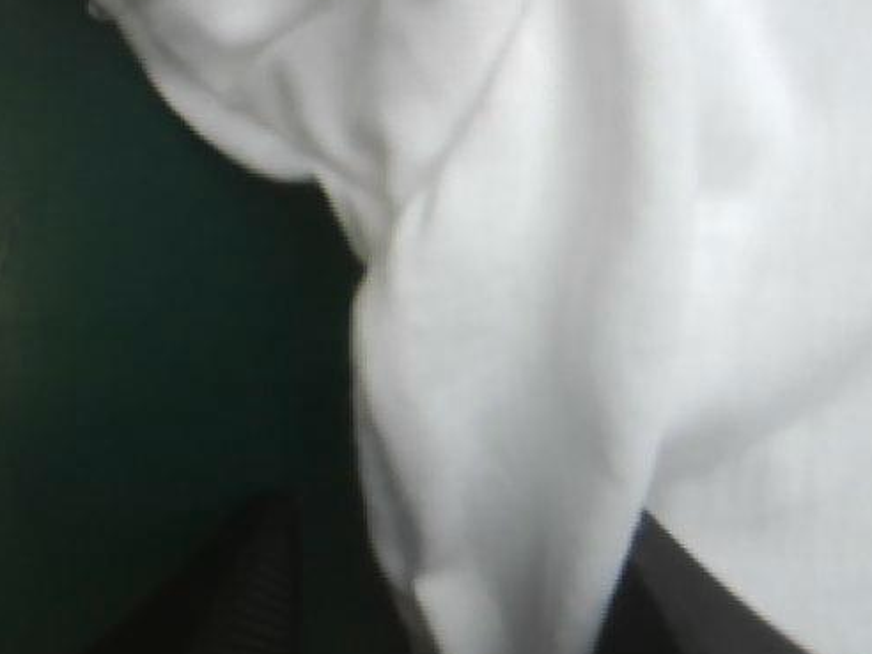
1. If the gripper were to line up with the T-shirt located at (729, 210), would it shift left or right? Format: JSON
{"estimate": "right"}
2. I need the approach-axis distance from the fingertips to the T-shirt located at (729, 210). In centimetres, please. Format: JSON
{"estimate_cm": 0.5}
